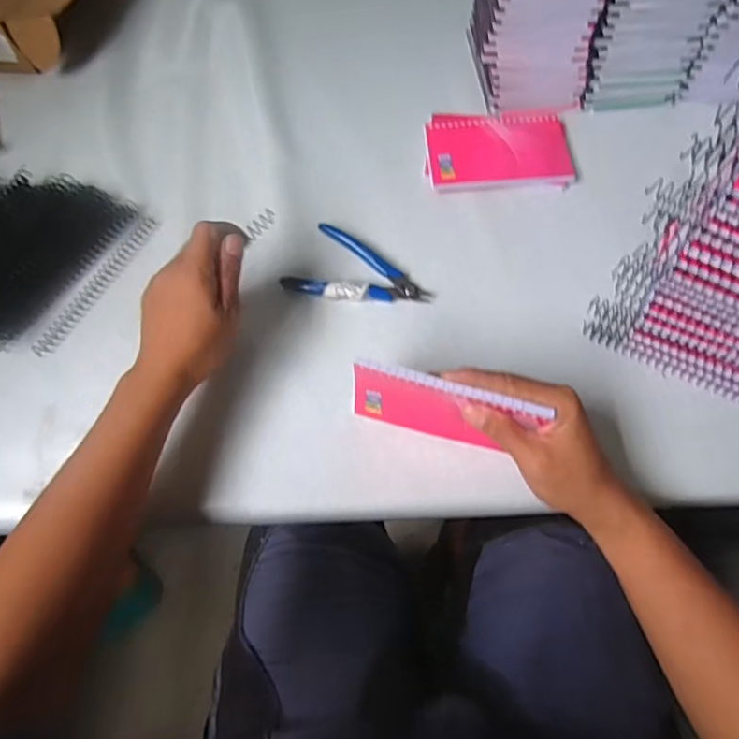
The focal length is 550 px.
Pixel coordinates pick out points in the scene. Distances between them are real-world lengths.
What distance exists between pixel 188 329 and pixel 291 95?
0.319 meters

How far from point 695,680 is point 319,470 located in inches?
10.14

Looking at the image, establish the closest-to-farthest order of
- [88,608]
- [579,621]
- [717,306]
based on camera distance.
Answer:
[88,608], [717,306], [579,621]

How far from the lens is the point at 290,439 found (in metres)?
0.428

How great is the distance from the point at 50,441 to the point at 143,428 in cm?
13.2

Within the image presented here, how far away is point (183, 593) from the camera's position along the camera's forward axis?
119.6 cm

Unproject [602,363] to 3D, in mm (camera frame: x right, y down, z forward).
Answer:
(184, -7, 438)

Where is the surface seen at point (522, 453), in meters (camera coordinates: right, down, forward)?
(0.097, 0.050, 0.357)

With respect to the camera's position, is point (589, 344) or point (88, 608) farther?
point (589, 344)

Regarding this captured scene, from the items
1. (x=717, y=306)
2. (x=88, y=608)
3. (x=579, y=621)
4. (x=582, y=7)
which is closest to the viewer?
(x=88, y=608)

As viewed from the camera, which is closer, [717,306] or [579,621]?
[717,306]

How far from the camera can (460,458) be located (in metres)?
0.417

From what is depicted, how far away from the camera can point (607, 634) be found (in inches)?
18.47

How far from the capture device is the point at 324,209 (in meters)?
0.508

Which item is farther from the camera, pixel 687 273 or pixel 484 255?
pixel 484 255

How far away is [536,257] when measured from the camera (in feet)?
1.563

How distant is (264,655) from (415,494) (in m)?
0.210

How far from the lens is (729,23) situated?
445 mm

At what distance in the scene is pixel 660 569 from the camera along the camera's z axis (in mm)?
346

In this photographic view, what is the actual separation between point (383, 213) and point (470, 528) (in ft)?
1.178

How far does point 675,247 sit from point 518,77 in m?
0.261

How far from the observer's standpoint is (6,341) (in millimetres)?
466

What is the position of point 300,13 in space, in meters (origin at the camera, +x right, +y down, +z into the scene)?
(-0.080, -0.418, 0.595)
